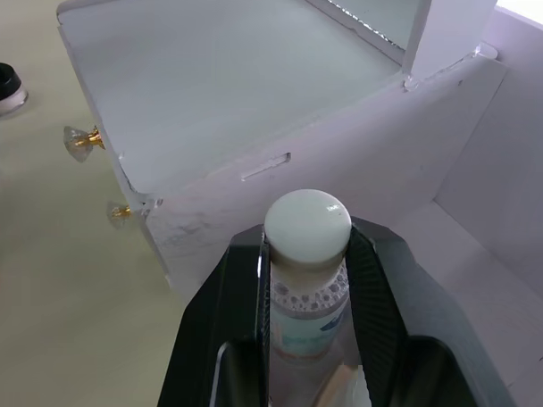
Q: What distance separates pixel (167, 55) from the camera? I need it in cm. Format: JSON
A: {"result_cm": 16.6}
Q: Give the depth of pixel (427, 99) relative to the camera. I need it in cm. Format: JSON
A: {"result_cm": 15.3}
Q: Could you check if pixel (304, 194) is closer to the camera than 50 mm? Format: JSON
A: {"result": false}
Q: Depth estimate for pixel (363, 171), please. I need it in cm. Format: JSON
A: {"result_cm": 16.6}
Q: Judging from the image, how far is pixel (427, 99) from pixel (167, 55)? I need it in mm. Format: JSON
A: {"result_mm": 121}
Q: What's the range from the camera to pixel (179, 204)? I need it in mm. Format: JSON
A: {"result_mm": 113}
